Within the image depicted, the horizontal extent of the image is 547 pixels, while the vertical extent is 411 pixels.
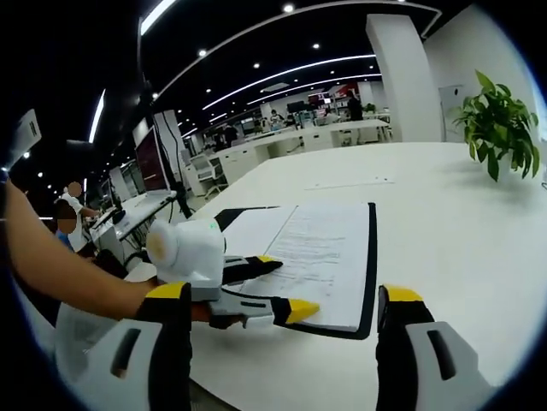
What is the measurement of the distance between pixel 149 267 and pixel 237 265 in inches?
15.04

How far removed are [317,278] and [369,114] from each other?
524.4 cm

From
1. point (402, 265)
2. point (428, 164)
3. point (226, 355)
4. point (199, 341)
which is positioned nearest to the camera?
point (226, 355)

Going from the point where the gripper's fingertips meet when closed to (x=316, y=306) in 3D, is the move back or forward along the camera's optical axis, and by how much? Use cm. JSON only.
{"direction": "forward", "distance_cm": 6.8}

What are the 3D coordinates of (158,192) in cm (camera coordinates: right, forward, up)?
(-46.5, 57.4, 6.8)

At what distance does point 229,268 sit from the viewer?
0.224 metres

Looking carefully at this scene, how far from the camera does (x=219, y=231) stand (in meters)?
0.164

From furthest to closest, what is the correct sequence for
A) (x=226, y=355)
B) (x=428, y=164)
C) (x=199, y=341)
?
1. (x=428, y=164)
2. (x=199, y=341)
3. (x=226, y=355)

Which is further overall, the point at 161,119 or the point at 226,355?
the point at 161,119

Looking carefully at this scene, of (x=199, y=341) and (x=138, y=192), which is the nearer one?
(x=199, y=341)

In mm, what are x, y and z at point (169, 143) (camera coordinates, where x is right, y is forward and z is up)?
(-2878, 3818, 1730)

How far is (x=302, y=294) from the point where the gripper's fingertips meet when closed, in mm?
119

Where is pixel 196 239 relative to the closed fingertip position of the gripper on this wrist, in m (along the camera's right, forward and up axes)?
(-0.078, 0.019, 0.036)

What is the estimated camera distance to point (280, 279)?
0.265 metres

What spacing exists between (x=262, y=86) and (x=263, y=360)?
21.048 feet

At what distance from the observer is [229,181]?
2966 millimetres

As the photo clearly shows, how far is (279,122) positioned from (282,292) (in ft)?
19.464

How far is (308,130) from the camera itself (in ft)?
8.515

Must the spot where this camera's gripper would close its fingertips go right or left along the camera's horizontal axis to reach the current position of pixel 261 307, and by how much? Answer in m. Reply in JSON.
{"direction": "left", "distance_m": 0.024}

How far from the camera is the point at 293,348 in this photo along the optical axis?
0.168 meters

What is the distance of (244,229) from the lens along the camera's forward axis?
45.0 centimetres

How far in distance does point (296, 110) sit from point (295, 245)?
574.6 centimetres

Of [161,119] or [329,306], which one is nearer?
[329,306]

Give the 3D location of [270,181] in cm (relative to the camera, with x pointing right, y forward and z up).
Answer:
(-4.3, 77.0, 12.5)

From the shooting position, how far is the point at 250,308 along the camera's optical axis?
0.545 feet

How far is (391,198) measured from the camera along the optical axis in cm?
38.8

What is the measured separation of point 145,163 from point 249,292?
67.7cm
